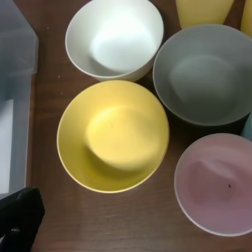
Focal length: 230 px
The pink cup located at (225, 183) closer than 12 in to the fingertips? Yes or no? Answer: yes
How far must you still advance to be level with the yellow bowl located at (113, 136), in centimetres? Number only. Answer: 17.5
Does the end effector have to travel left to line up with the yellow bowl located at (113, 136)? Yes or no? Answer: yes
